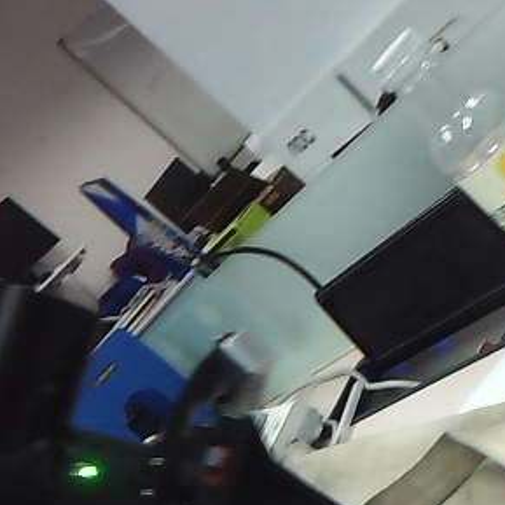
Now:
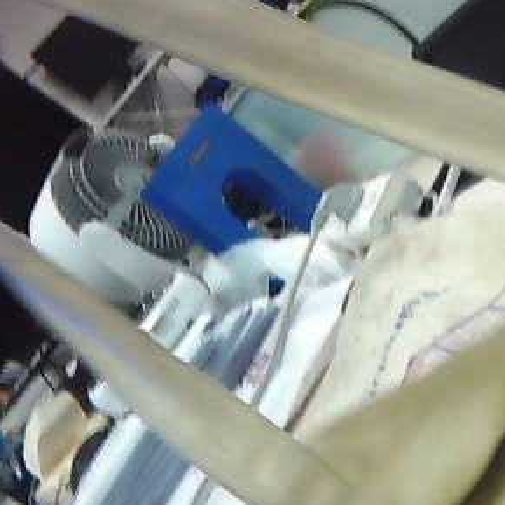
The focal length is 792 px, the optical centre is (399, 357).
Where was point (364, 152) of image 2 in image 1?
[269, 376]
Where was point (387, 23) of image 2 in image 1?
[292, 269]
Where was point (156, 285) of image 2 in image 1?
hidden
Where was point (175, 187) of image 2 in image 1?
[76, 406]
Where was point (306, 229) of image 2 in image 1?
hidden
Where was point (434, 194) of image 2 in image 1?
[333, 422]
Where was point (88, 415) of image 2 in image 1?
out of view
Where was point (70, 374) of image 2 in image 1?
out of view
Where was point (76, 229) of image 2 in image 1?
out of view
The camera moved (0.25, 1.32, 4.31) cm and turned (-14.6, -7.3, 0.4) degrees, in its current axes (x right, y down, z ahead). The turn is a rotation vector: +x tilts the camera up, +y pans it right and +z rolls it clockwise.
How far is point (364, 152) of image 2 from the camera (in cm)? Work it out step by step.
In image 1: (269, 376)
Lens distortion: small
Corrected for the turn = (269, 376) rotated by (14.6, 7.3, -0.4) degrees = (369, 172)
Shift in y = 172 - 152 = 20 px
Pixels from centre = 172 - 357 = -185 px
Depth = (focal length · move down - pixels from centre · move ahead) / shift = (792 · 1.32 - (-185) · 4.31) / 20 = (1045.44 - (-797.35)) / 20 = 1842.79 / 20 = 92.1 cm
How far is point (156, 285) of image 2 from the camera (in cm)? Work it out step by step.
In image 1: hidden, so can't triangulate
Estimated depth ≈ 103.5 cm
